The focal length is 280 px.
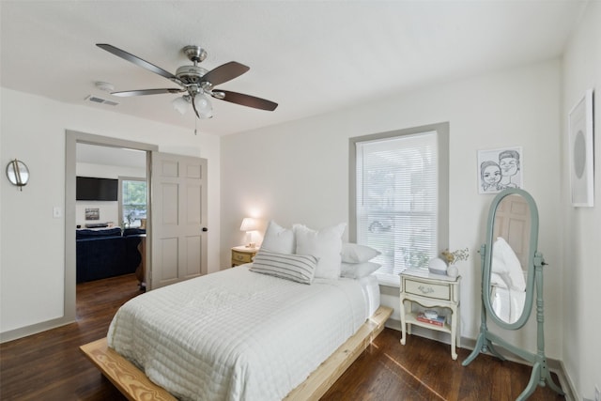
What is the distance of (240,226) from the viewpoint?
14.8ft

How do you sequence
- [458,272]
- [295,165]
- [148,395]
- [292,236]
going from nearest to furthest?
[148,395]
[458,272]
[292,236]
[295,165]

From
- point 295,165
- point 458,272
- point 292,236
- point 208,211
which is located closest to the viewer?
point 458,272

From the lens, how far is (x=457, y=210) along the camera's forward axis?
267 centimetres

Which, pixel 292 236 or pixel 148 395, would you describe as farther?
pixel 292 236

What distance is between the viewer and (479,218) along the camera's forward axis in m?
2.57

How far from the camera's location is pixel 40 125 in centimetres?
306

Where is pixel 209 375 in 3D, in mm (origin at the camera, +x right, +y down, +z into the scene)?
(-484, 933, 1476)

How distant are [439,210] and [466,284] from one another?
0.73 m

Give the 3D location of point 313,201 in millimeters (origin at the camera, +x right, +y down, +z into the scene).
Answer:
(168, 12, 3672)

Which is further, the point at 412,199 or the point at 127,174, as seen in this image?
the point at 127,174

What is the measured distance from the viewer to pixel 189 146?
175 inches

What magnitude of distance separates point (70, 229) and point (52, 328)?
109cm

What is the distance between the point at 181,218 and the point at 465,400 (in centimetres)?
398

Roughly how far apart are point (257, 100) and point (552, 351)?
3.14 metres

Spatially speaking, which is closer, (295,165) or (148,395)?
(148,395)

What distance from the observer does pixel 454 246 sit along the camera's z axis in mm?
2686

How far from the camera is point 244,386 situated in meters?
1.38

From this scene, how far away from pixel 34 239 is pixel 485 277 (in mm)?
4539

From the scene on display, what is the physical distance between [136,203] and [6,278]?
642 cm

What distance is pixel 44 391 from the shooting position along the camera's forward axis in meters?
2.03

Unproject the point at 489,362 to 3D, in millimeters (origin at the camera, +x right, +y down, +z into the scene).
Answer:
(1604, 1377, 2342)

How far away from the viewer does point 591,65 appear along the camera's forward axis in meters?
1.58
